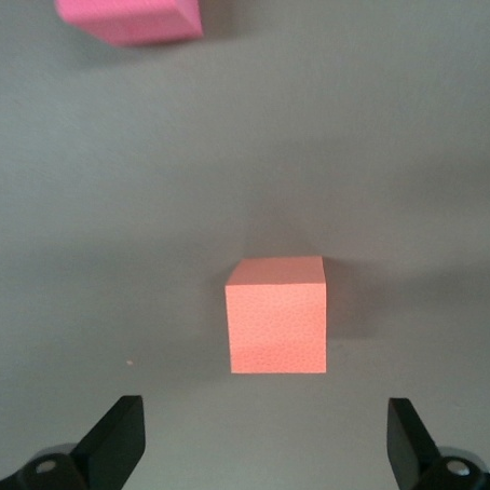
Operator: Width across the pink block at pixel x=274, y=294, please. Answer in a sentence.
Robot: The width of the pink block at pixel x=274, y=294 is 0.058 m.
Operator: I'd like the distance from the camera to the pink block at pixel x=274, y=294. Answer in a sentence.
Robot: The image puts the pink block at pixel x=274, y=294 at a depth of 0.242 m.
